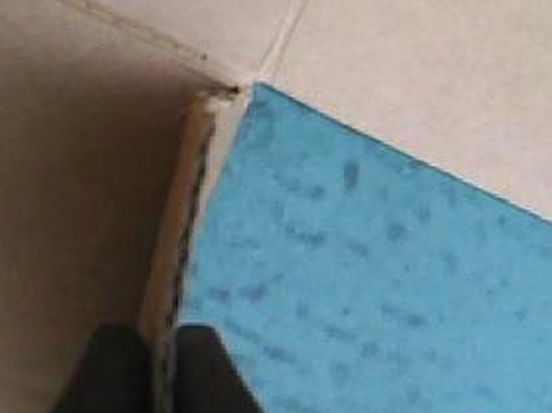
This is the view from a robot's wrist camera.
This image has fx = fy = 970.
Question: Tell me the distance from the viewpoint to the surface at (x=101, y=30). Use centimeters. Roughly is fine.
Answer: 17 cm.

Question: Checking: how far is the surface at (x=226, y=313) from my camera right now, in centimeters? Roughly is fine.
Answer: 19 cm.

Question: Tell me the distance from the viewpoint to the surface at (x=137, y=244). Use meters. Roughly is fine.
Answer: 0.18 m.

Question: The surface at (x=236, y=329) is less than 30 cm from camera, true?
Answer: Yep.

